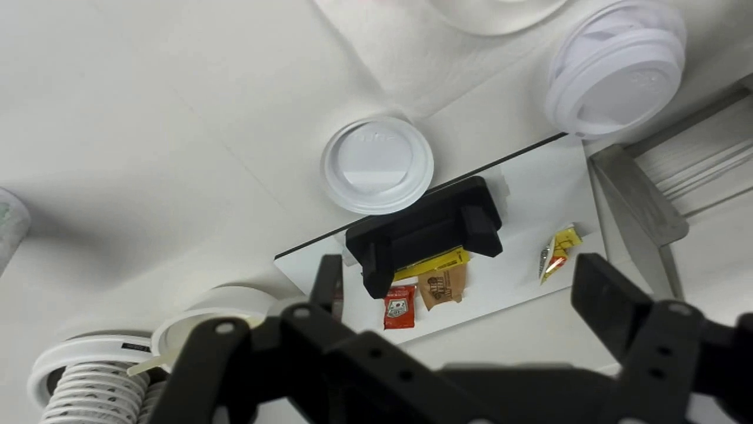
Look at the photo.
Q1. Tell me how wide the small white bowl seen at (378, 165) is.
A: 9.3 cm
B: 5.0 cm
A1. A: 9.3 cm

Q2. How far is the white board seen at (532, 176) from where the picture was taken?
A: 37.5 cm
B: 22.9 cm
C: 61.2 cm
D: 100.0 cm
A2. A: 37.5 cm

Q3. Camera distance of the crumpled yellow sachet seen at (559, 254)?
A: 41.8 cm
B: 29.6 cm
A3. A: 41.8 cm

